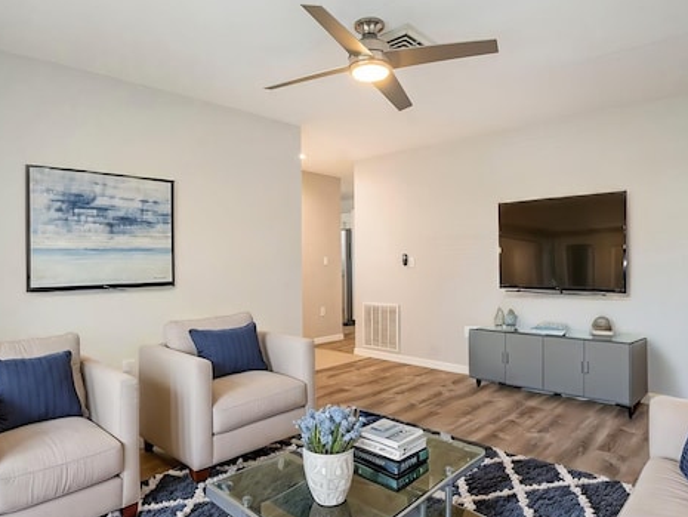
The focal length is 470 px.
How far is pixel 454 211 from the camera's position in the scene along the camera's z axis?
5183 mm

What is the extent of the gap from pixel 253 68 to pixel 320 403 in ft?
9.08

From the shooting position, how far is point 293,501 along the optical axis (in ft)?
5.78

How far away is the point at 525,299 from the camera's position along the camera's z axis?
15.1ft

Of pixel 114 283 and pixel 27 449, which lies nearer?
pixel 27 449

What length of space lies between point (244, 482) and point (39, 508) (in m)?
0.88

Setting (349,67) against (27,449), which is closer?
(27,449)

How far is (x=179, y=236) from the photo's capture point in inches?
148

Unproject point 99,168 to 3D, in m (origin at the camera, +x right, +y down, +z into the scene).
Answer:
(-1.71, -0.63, 3.34)

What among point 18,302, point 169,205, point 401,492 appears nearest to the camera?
point 401,492

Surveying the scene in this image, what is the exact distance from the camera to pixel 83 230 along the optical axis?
324 centimetres

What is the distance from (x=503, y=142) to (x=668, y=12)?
7.67ft

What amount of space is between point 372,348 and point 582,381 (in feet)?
8.89

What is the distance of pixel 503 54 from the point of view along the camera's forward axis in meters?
2.94

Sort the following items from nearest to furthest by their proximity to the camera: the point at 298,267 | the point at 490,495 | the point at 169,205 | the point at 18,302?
1. the point at 490,495
2. the point at 18,302
3. the point at 169,205
4. the point at 298,267

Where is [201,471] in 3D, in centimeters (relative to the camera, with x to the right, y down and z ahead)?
(-78, 118, 261)

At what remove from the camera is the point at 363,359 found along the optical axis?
19.4 ft

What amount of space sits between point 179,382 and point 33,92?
2.10 meters

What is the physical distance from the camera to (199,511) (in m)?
2.28

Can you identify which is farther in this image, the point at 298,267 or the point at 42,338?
the point at 298,267

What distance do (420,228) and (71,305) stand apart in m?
3.64

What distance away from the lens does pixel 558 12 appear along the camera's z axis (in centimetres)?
245

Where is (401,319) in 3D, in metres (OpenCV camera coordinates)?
(0.71, 0.74, 5.69)
